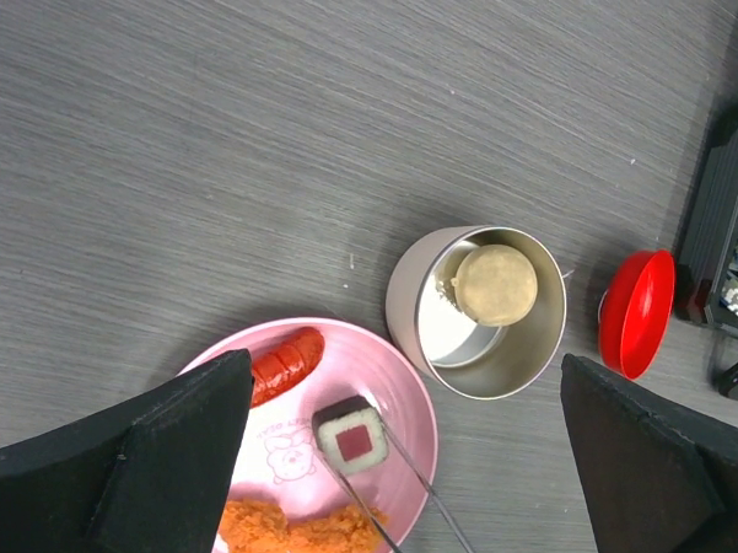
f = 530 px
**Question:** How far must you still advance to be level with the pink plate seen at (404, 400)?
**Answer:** 10.7 cm

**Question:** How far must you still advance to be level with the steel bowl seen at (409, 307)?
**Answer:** 12.9 cm

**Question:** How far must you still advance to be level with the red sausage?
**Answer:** 10.0 cm

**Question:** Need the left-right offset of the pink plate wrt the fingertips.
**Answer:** 0.4 cm to the left

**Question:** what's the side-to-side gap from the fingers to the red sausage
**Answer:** 7.7 cm to the left

